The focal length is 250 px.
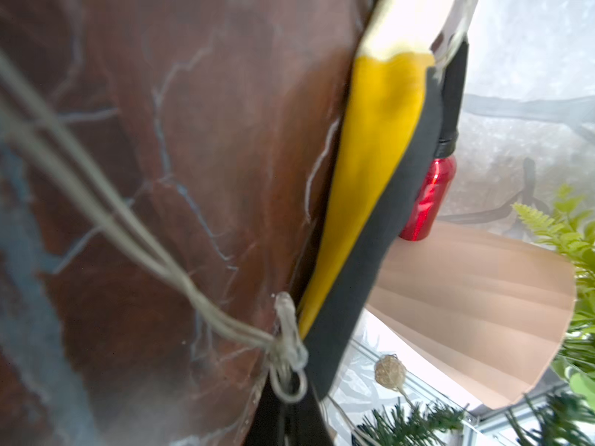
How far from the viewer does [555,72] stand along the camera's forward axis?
12.27 inches

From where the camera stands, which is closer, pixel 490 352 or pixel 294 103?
pixel 294 103

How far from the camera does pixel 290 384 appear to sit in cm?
7.5

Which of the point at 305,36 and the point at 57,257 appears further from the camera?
the point at 305,36

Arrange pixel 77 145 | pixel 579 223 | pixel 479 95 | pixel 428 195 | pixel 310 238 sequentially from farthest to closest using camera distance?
pixel 479 95 > pixel 579 223 > pixel 428 195 > pixel 310 238 > pixel 77 145

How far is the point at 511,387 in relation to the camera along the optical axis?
27.2 cm

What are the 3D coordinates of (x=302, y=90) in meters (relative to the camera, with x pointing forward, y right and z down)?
(0.079, 0.001, -0.039)

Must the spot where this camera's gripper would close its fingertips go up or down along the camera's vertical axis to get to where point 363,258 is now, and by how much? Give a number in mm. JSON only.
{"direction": "up", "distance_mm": 37}

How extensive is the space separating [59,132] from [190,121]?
0.022m

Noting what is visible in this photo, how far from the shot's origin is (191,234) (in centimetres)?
6.3

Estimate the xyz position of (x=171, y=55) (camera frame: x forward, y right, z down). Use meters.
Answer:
(0.043, -0.023, -0.028)

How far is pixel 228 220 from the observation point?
7.3 cm

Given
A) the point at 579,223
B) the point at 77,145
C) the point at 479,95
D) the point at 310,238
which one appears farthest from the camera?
the point at 479,95

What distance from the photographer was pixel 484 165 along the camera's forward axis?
0.409 m

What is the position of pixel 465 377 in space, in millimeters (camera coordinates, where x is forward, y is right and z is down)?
(307, 195, 170)

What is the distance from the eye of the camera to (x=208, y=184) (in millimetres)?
61

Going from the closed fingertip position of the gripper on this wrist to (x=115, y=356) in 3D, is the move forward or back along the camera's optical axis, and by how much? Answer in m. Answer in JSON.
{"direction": "back", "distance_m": 0.038}

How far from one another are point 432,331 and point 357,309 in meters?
0.259

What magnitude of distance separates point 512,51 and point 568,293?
266 millimetres

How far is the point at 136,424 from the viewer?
0.072 m

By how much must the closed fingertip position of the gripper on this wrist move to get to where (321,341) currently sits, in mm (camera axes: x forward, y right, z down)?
(16, 16, -1)

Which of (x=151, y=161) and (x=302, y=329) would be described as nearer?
(x=151, y=161)

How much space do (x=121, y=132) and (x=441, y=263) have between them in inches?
13.49

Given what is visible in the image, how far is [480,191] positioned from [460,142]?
0.088m

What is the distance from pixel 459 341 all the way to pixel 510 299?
6.7cm

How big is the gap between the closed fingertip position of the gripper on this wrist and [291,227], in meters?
0.050

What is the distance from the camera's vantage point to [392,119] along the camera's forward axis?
0.319 ft
